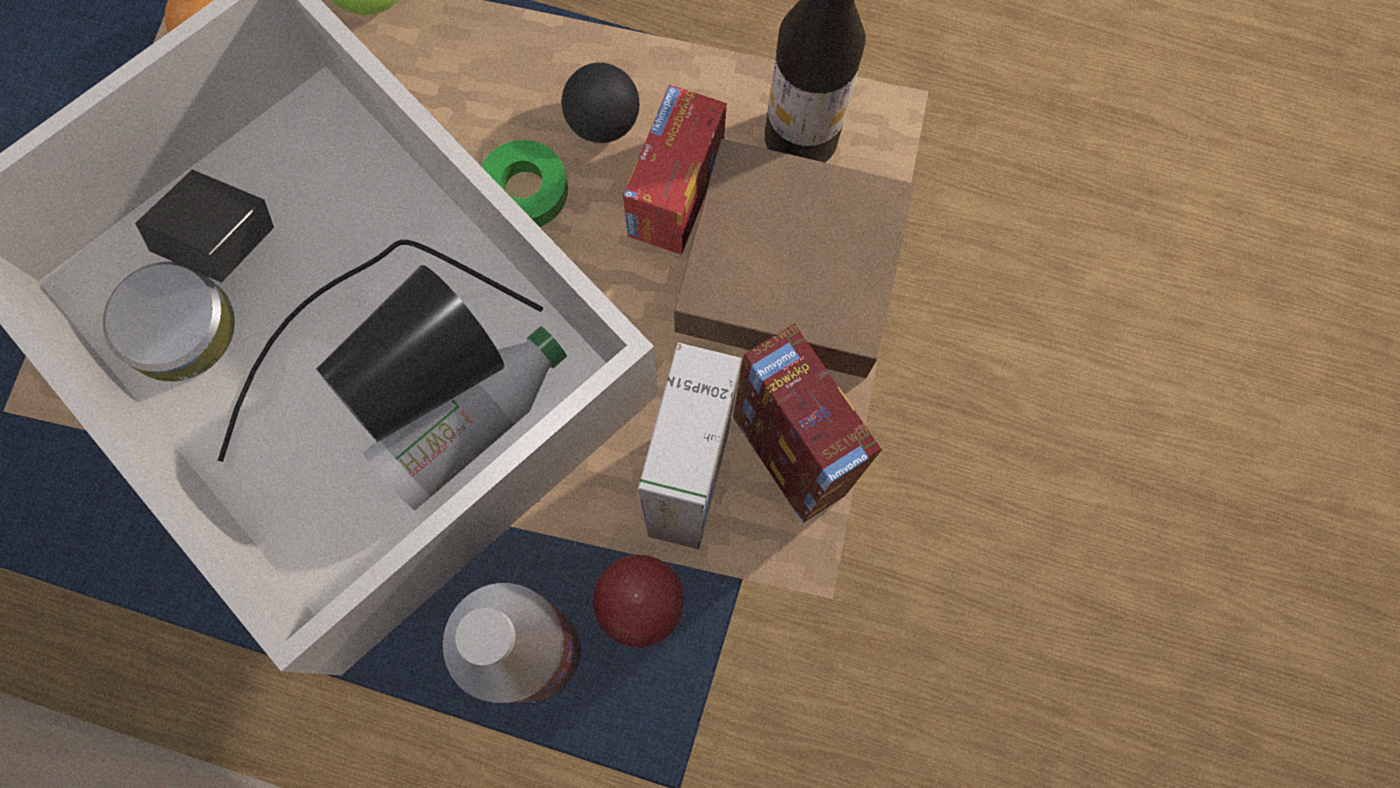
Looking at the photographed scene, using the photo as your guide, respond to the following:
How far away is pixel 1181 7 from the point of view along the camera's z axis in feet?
5.874

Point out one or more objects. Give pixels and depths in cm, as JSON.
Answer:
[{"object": "block", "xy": [205, 225], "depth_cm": 79.7}]

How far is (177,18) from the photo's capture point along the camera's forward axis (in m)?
0.847

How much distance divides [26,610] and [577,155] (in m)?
1.146

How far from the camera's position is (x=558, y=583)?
2.596 feet

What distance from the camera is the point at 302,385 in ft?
2.704

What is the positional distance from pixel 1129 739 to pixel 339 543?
114.5 cm

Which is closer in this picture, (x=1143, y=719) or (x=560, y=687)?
(x=560, y=687)

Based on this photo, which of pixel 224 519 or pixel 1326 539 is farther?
pixel 1326 539

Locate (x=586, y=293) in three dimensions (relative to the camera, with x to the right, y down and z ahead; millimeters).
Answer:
(-74, -66, 723)

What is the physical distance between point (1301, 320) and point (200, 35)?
153.3cm

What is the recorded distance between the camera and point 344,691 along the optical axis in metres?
1.487

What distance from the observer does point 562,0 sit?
5.832 feet

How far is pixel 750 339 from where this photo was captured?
0.814m

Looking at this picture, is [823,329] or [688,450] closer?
[688,450]

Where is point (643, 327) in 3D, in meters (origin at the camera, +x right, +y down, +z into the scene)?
(-0.043, -0.051, 0.843)

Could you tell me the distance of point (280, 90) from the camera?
0.879 meters

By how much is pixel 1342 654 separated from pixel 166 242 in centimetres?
153.6
